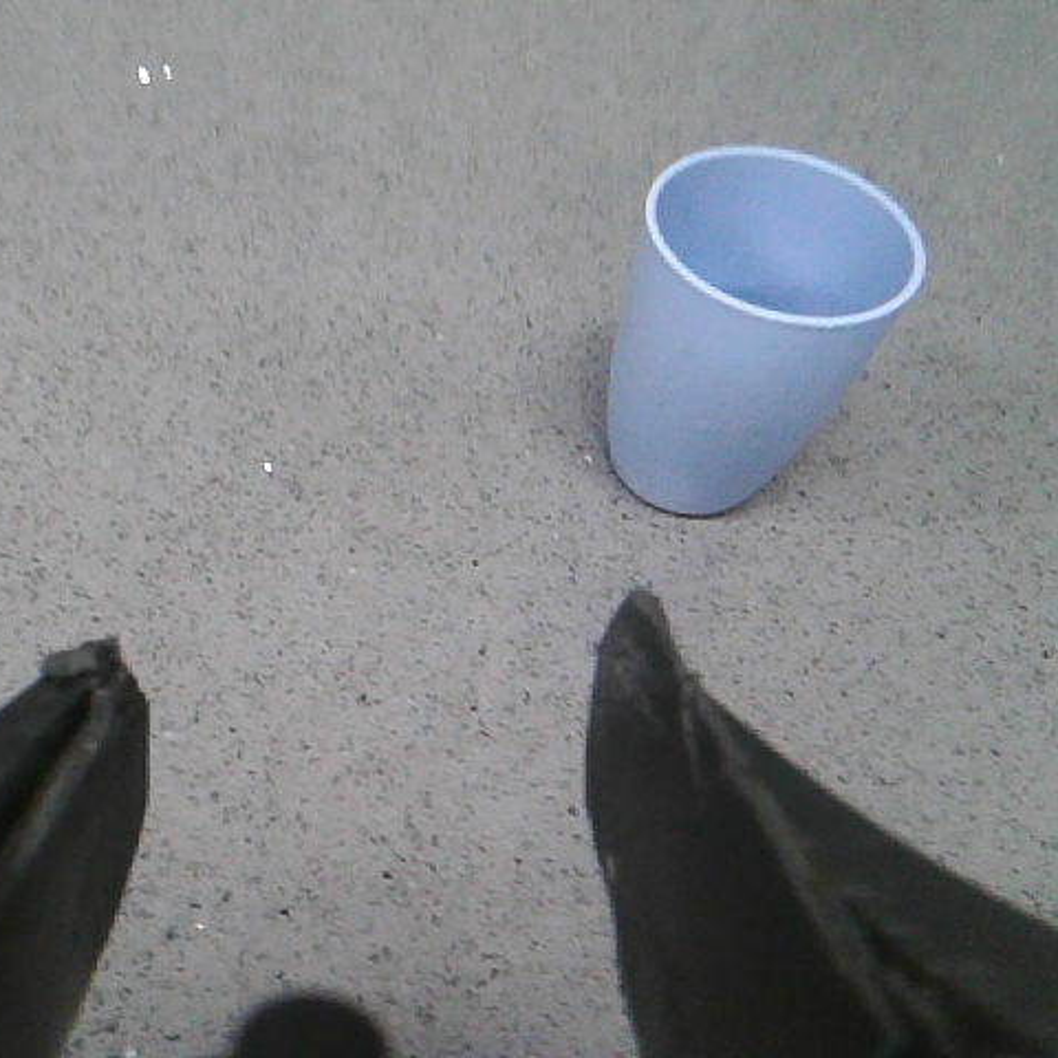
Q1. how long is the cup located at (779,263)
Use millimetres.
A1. 116 millimetres.

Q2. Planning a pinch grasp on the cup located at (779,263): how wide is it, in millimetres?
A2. 73 millimetres.

